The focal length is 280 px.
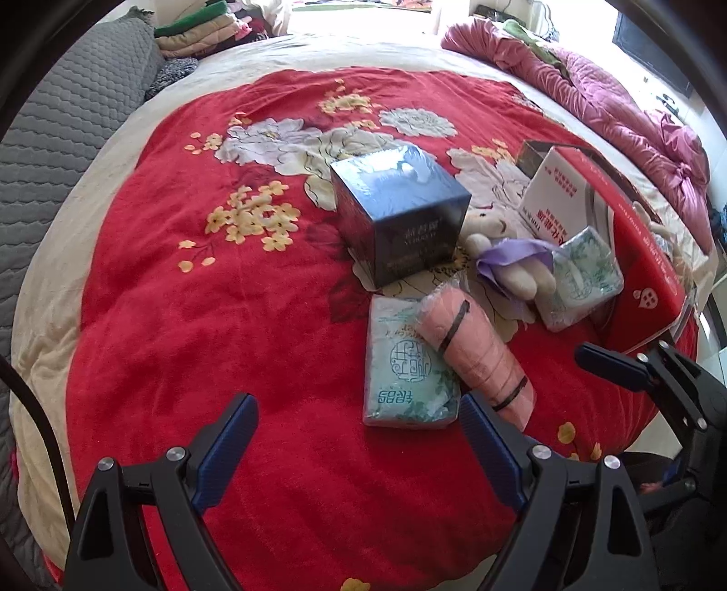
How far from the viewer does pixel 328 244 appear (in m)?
0.223

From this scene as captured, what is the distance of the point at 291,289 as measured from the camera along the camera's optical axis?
0.646ft

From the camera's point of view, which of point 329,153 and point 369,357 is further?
point 329,153

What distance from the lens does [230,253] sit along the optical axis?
209 mm

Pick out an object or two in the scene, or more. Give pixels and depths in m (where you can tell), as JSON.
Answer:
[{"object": "red flowered blanket", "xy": [191, 328], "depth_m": 0.174}, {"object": "small plush toy", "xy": [509, 255], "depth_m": 0.156}, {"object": "dark blue box", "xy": [400, 209], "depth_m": 0.156}, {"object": "red carton", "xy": [636, 264]}, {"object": "flat green tissue pack", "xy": [400, 368], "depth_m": 0.146}, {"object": "pink rolled towel", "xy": [477, 350], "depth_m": 0.139}]

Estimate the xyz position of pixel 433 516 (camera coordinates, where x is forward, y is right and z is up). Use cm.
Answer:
(12.8, 4.2, -11.6)

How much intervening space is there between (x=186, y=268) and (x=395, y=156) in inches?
7.52

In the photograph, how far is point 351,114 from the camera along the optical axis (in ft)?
1.070

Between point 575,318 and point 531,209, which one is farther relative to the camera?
point 531,209

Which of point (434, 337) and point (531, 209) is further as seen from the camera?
point (531, 209)

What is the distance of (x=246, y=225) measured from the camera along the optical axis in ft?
0.737

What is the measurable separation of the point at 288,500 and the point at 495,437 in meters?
0.118

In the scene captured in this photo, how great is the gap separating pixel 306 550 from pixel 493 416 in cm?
12.8

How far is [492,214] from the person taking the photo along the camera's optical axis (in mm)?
184

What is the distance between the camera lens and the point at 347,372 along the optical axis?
175mm

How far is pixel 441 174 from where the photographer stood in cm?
17.1

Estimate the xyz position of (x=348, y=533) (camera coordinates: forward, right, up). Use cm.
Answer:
(12.3, -0.7, -12.1)

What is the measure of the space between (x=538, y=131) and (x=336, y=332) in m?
0.511
